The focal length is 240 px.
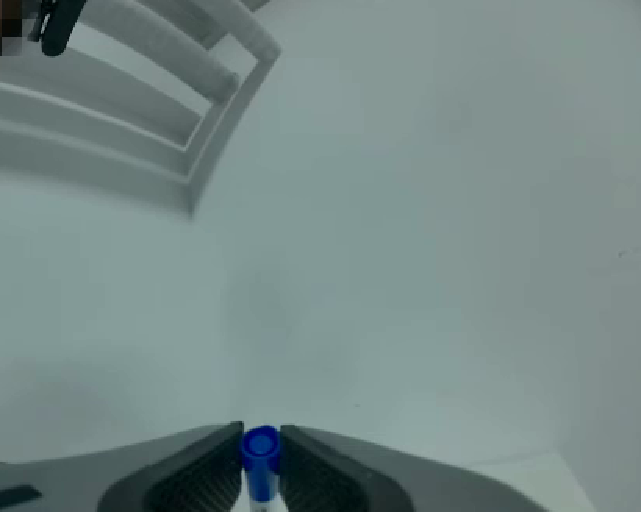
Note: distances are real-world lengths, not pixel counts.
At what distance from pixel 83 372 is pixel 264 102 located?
0.91 meters

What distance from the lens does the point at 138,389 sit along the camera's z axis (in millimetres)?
387

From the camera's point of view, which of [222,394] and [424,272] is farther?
[222,394]

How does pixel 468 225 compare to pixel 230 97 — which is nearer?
pixel 468 225

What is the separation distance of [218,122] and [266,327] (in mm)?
773

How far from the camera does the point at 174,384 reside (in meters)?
0.48

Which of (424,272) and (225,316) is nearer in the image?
(424,272)

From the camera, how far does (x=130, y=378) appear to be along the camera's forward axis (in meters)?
0.38

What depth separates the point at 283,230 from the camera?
0.59m

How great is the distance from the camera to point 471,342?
15.27 inches

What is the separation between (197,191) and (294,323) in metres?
0.61

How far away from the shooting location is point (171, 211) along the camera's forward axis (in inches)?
27.78

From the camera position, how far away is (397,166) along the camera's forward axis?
19.88 inches

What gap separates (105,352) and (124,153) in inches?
25.54

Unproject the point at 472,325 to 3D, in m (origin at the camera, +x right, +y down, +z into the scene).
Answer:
(0.277, 0.111, 0.394)

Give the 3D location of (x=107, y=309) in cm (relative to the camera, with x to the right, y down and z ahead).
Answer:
(-49.8, 10.8, 40.3)

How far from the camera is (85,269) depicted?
0.39 metres

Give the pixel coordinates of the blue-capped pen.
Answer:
[261,484]
